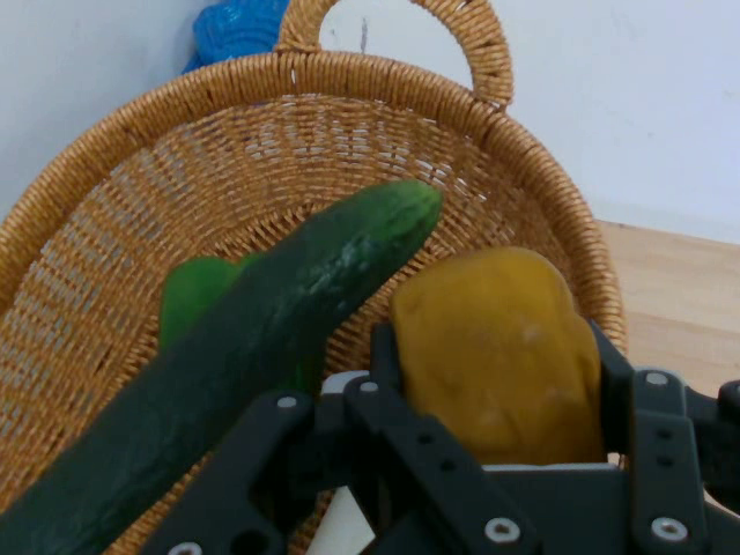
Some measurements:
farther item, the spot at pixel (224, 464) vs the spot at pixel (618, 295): The spot at pixel (618, 295).
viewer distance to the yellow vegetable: 6 inches.
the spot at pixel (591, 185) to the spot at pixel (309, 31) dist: 6 inches.
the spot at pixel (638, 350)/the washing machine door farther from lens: No washing machine door in this image.
